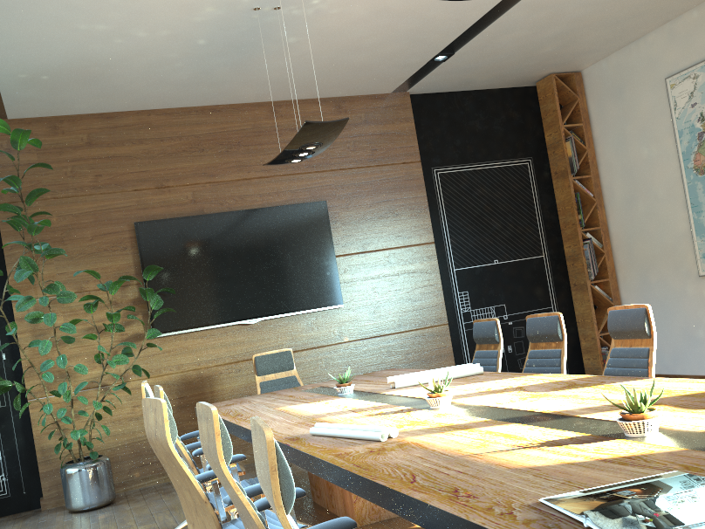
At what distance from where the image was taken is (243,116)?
821 cm

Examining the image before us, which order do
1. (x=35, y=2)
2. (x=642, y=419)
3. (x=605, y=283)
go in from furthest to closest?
(x=605, y=283), (x=35, y=2), (x=642, y=419)

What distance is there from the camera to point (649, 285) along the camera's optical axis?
8684 mm

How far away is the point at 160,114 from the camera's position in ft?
26.0

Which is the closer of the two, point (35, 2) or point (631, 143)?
point (35, 2)

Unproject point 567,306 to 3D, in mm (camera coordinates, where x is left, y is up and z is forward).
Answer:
(-2613, -518, 9436)

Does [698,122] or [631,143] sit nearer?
[698,122]

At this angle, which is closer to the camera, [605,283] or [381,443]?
[381,443]

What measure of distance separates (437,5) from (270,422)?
3.80m

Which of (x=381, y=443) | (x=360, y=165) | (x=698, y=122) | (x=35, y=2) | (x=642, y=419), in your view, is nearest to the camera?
(x=642, y=419)

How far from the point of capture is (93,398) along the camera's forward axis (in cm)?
737

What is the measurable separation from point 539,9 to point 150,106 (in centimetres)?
383

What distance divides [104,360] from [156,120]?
2471mm

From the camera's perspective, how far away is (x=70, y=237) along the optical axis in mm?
7474

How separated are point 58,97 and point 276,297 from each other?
2817 mm

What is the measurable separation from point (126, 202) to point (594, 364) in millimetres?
5544

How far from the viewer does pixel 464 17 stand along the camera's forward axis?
22.4ft

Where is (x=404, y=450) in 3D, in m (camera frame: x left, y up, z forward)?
(-0.20, -0.72, 2.96)

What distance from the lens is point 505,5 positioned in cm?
674

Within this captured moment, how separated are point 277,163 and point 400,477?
12.2 feet

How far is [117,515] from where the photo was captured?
249 inches

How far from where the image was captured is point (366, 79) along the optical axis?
320 inches

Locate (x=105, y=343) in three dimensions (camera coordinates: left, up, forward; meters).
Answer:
(2.41, -0.77, 7.47)
